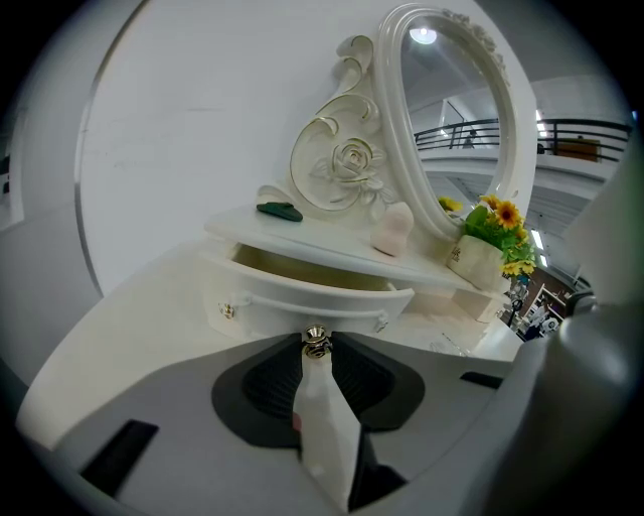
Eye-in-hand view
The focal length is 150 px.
**Question:** what is distance of the spot at pixel (x=311, y=303) to the camera
(in centimetres) Answer in a sentence.
**Answer:** In camera coordinates, the spot at pixel (x=311, y=303) has a depth of 10.1 cm.

**Question:** Next: the knob seen at (x=317, y=344) or the spot at pixel (x=387, y=218), which is closer to the camera? Answer in a sentence.
**Answer:** In the depth comparison of the knob seen at (x=317, y=344) and the spot at pixel (x=387, y=218), the closer one is the knob seen at (x=317, y=344).

**Question:** Which of the drawer seen at (x=302, y=293) and the spot at pixel (x=312, y=225) is at the front, depth-wise? Answer in a sentence.
**Answer:** Checking the drawer seen at (x=302, y=293) against the spot at pixel (x=312, y=225), the one with less depth is the drawer seen at (x=302, y=293).

**Question:** the spot at pixel (x=320, y=319) or the spot at pixel (x=240, y=170) nearer to camera
Answer in a sentence.
**Answer:** The spot at pixel (x=320, y=319) and the spot at pixel (x=240, y=170) differ in depth, and the closer of them is the spot at pixel (x=320, y=319).

**Question:** I need to know: is the spot at pixel (x=371, y=220) over 10 cm from the camera?
**Answer:** yes

**Question:** What's the distance to the spot at pixel (x=396, y=321) from the camera position (centimetres)? Answer in a sentence.
**Answer:** From the viewpoint of this photo, the spot at pixel (x=396, y=321) is 20.7 cm away.

**Question:** How far apart are the drawer seen at (x=302, y=293) and the knob seen at (x=317, y=344) in real space, point to point (centimetres)? Answer in a sentence.
**Answer:** The direct distance between the drawer seen at (x=302, y=293) and the knob seen at (x=317, y=344) works out to 4.3 cm.

**Question:** From the spot at pixel (x=396, y=321), how far is the spot at pixel (x=240, y=170) (centimetres)? Answer in a sentence.
**Answer:** The direct distance between the spot at pixel (x=396, y=321) and the spot at pixel (x=240, y=170) works out to 35.5 cm.

